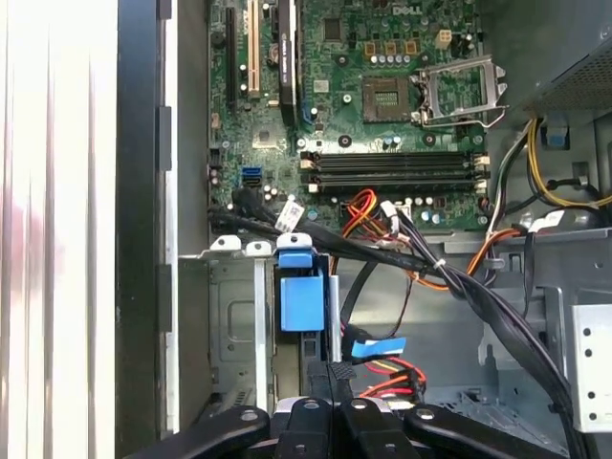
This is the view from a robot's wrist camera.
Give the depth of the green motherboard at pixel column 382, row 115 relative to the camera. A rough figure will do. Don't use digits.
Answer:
Thirty-four centimetres.
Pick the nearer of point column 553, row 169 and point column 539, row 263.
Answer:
Point column 539, row 263.
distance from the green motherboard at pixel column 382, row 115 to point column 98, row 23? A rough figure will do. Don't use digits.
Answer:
Twenty-nine centimetres.
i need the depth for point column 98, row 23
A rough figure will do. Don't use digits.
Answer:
Thirty-six centimetres.
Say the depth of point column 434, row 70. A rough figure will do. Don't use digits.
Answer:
Thirty-three centimetres.
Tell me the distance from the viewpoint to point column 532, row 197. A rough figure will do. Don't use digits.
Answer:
Thirty-four centimetres.
